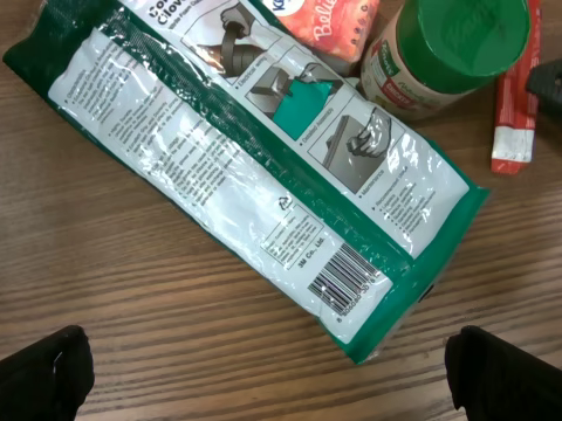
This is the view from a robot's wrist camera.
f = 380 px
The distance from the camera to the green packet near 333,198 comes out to 22.4 cm.
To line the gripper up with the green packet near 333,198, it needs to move 3.5 cm right.
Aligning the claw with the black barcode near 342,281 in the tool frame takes 4.1 cm right and 6.8 cm down.
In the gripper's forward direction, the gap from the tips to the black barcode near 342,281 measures 11.8 cm.
